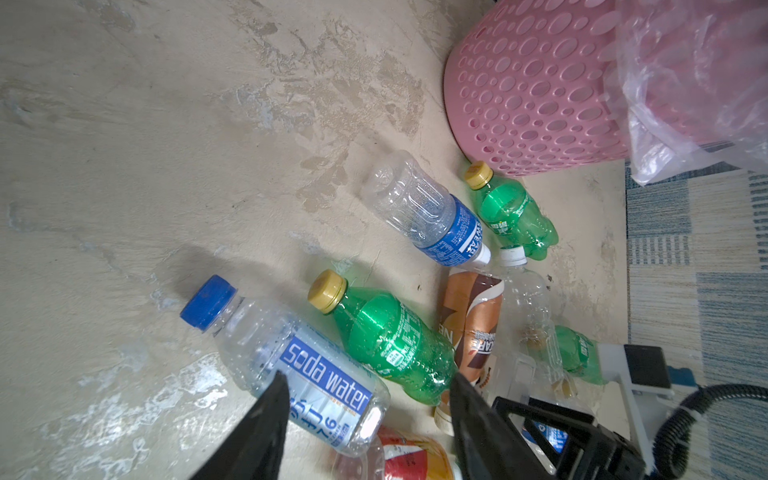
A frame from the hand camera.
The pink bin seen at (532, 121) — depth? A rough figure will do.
28 centimetres
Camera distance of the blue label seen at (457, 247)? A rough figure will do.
27 centimetres
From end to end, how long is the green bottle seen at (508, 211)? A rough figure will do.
16 centimetres
